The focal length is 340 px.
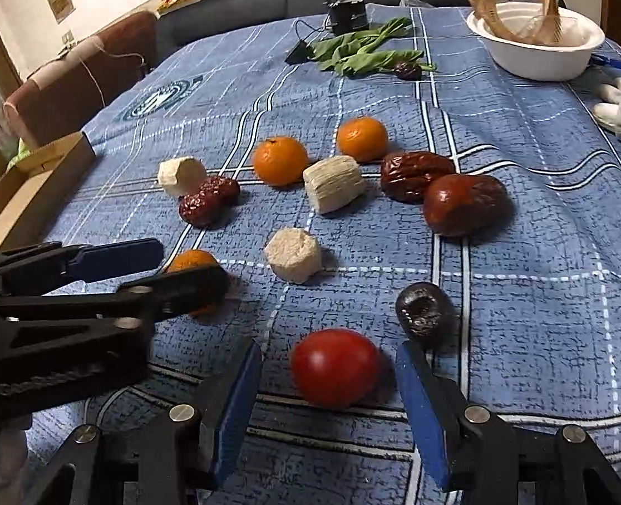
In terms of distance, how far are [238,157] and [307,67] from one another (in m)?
0.19

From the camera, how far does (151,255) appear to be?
18.6 cm

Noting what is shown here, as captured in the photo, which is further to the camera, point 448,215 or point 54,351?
point 448,215

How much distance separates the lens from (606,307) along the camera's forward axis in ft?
0.36

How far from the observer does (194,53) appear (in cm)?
59.0

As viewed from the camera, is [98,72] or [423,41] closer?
[423,41]

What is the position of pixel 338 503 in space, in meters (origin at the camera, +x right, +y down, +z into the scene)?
(0.009, 0.086, 0.094)

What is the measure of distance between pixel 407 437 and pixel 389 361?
32mm

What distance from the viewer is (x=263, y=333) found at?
15.3cm

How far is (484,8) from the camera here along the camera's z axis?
9.47 inches

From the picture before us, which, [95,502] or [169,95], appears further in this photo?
[169,95]

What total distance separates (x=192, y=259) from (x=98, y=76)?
177.6 cm

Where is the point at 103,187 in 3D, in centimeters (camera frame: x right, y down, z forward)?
(-21.5, -6.7, 30.4)

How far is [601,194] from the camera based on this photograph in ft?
0.46

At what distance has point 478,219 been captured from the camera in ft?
0.49

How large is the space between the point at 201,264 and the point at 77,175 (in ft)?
1.02

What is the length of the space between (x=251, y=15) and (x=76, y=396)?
1530mm

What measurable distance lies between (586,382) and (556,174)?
0.447ft

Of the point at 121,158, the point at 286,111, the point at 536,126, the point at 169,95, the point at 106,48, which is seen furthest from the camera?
the point at 106,48

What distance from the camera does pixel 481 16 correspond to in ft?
0.84

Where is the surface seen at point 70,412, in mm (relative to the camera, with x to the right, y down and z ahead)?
(-137, 89, 142)

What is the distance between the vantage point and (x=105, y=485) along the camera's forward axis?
0.05 meters

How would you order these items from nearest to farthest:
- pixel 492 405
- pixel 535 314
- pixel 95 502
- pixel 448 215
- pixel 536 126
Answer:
pixel 95 502 → pixel 492 405 → pixel 535 314 → pixel 448 215 → pixel 536 126
